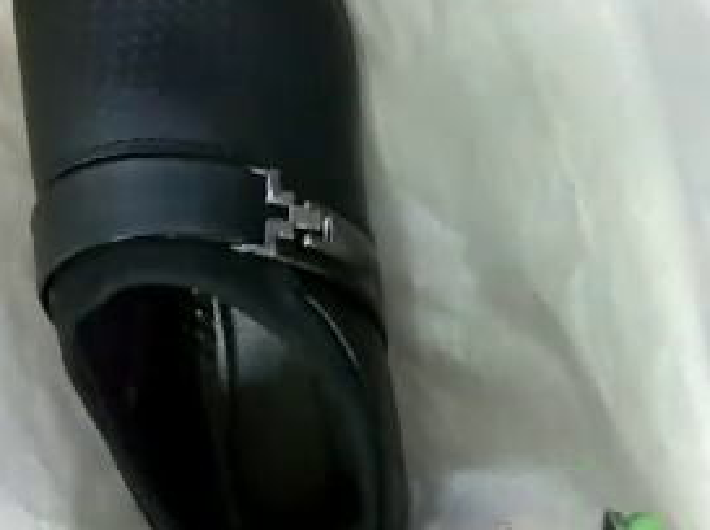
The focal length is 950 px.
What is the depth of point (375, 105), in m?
0.292
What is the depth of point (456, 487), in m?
0.300
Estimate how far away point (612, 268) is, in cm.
17.9
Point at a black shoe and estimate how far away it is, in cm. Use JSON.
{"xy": [206, 271], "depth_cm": 20.8}
